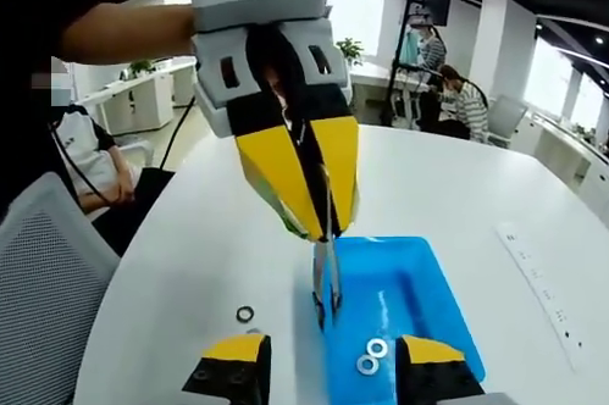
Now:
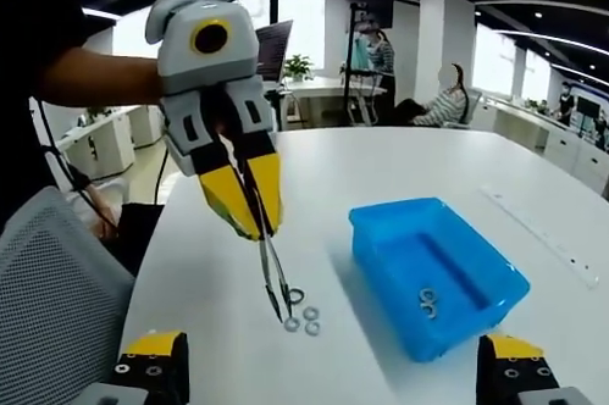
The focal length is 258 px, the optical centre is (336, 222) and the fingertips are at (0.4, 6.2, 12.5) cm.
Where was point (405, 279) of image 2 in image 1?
[357, 327]
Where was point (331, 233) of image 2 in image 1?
[302, 261]
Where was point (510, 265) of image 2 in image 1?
[472, 338]
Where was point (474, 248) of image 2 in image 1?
[444, 309]
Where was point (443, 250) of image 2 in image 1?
[416, 297]
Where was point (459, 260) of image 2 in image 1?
[427, 314]
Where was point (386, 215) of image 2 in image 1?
[364, 249]
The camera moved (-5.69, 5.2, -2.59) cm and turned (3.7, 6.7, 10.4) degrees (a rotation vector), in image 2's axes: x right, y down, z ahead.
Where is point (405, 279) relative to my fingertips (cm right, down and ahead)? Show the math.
In image 1: (357, 327)
Lens distortion: small
Without the rotation = (357, 327) rotated by (-3.7, -6.7, -10.4) degrees = (348, 343)
Shift in y = 343 − 279 = 64 px
Pixels from centre = 343 − 222 = 121 px
Depth = (focal length × move down − pixels from centre × move ahead) ÷ shift = (258 × 5.2 − 121 × (-2.59)) ÷ 64 = (1341.6 − (-313.39)) ÷ 64 = 1654.99 ÷ 64 = 25.9 cm
Right of the camera ≈ 7.3 cm
Down from the camera ≈ 6.0 cm
Offset = (right, down, depth) − fingertips = (7.3, 6.0, 25.9) − (0.4, 6.2, 12.5) = (6.9, -0.2, 13.4) cm
Is that point where the fingertips would close? no
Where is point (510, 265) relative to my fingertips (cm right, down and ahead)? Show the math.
In image 1: (472, 338)
Lens distortion: too large to triangulate
Depth ≈ 20.1 cm
Right of the camera ≈ 16.5 cm
Down from the camera ≈ 4.0 cm
Offset = (right, down, depth) − fingertips = (16.5, 4.0, 20.1) − (0.4, 6.2, 12.5) = (16.1, -2.2, 7.6) cm
Is that point where the fingertips would close? no
